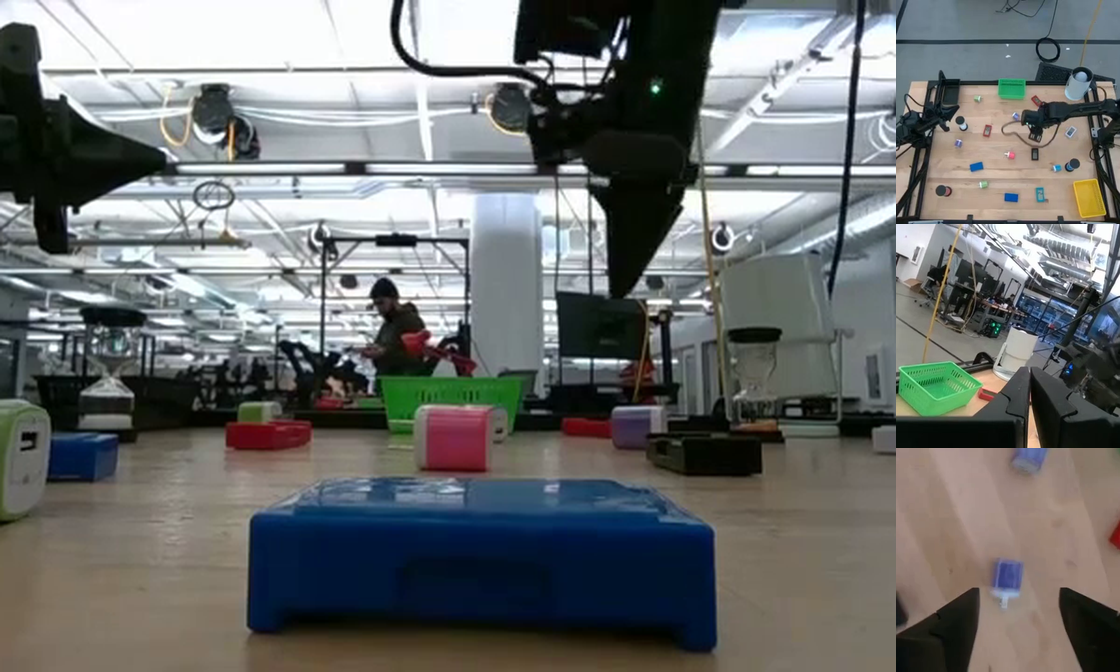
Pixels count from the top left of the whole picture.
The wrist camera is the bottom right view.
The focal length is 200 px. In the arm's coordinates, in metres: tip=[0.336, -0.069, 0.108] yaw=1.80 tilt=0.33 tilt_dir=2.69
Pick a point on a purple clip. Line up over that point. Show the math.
Purple clip: pixel (1007, 577)
Spot straight below the gripper: (987, 568)
Offset right in the image: about 0.022 m
Offset up in the image: about -0.011 m
Image right, in the arm's axes = (cos(yaw), sin(yaw)) = (cos(1.80), sin(1.80)) = (-0.227, 0.974)
Image up, in the arm's axes = (-sin(yaw), cos(yaw)) = (-0.974, -0.227)
Move = offset right * image right + offset up * image up = 0.022 * (-0.227, 0.974) + (-0.011) * (-0.974, -0.227) = (0.006, 0.024) m
Target = tip + move = (0.336, -0.069) + (0.006, 0.024) = (0.342, -0.045) m
Length of the move = sqrt(0.006^2 + 0.024^2) = 0.025 m
Lined up to begin with (within 0.02 m)? 0.025 >= 0.02, so no
